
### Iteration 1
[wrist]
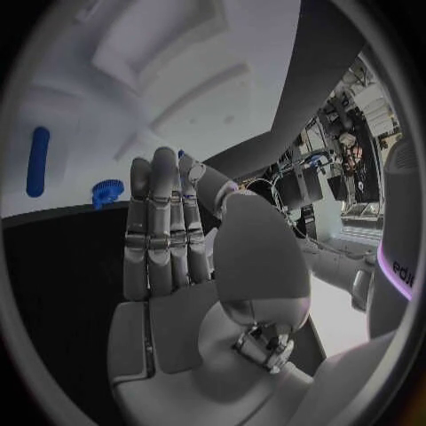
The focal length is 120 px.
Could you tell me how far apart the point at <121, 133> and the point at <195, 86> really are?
Approximately 83mm.


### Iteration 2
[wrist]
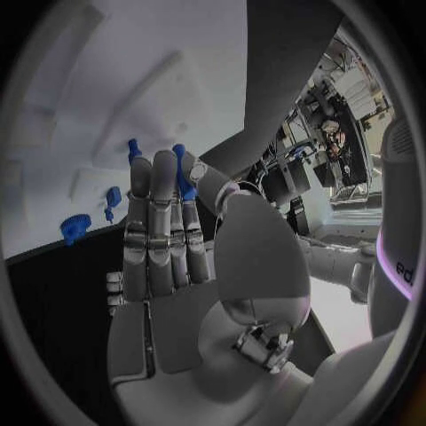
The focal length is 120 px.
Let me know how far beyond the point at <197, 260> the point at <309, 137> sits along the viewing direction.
Approximately 652mm.

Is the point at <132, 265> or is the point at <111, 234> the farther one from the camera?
The point at <111, 234>.


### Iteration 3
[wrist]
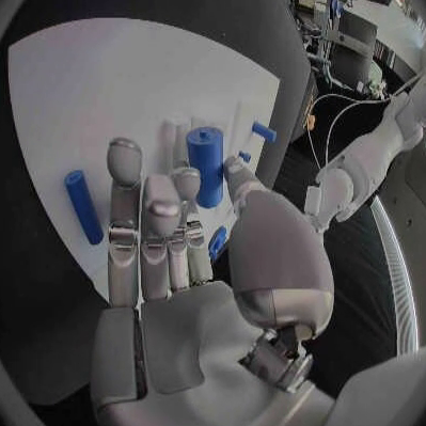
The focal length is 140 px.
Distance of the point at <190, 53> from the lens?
Approximately 93mm.

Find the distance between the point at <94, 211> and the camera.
Approximately 83mm.

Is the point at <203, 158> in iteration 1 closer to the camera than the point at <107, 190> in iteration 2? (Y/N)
N.

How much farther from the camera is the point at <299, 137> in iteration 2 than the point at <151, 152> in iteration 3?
1932mm.

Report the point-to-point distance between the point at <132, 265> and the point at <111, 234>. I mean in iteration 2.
Approximately 802mm.

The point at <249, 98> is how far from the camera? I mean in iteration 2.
Approximately 123mm.

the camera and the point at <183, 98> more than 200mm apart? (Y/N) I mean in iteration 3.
N.

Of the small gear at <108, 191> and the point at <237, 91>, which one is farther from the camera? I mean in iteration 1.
The small gear at <108, 191>.

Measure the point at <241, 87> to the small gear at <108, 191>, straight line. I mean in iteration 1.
Approximately 233mm.

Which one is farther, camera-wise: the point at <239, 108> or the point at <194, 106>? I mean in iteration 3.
The point at <239, 108>.

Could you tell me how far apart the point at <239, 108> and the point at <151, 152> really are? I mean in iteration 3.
Approximately 135mm.

